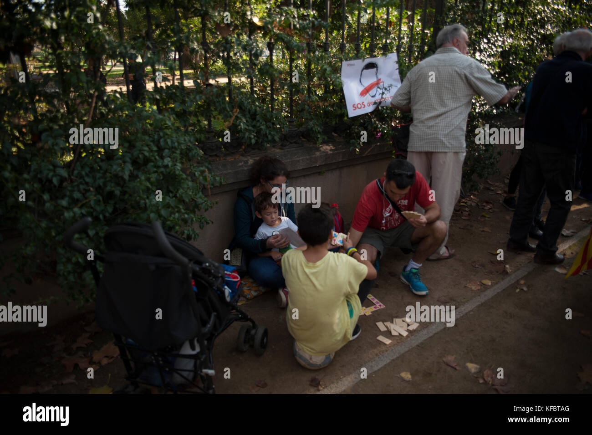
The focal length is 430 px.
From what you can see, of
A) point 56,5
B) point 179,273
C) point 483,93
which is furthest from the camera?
point 483,93

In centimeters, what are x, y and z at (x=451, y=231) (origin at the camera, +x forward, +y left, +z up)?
(554, -200, -18)

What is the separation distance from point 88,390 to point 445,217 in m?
3.69

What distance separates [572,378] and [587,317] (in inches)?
36.3

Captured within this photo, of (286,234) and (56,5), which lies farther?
(286,234)

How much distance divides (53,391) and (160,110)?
233 centimetres

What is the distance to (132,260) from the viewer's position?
2.37 m

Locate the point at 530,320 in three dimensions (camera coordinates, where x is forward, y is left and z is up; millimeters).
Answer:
(3816, -2072, -914)

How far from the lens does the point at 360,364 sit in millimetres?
3330

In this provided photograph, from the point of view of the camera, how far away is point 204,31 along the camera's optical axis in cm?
393

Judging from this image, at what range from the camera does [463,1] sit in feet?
18.7

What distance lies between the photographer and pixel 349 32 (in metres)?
5.32

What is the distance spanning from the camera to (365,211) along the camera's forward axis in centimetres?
402

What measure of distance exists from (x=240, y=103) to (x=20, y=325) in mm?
2741

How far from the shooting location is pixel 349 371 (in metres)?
3.26

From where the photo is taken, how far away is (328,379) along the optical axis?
10.4 feet

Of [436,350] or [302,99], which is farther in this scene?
[302,99]

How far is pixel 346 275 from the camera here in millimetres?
2996

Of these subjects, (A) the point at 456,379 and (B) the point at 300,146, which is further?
(B) the point at 300,146

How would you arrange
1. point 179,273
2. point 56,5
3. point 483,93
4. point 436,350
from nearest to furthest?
1. point 179,273
2. point 56,5
3. point 436,350
4. point 483,93

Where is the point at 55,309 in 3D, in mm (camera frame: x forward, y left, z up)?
(3627, 2023, -777)
